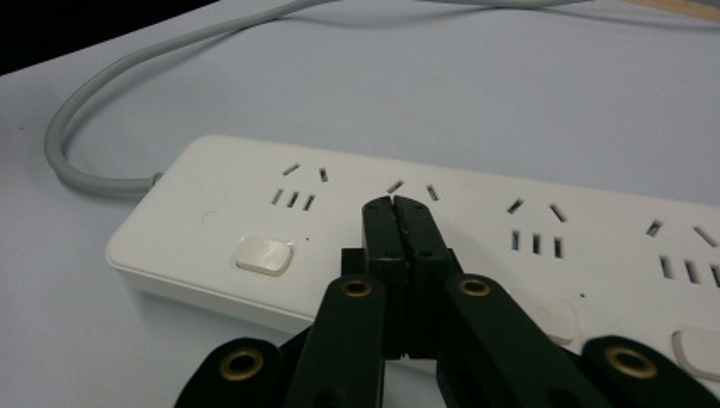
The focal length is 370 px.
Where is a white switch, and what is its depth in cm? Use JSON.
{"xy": [264, 254], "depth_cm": 11.8}
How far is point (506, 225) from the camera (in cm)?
12.0
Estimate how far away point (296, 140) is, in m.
0.199
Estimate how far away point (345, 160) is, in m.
0.146
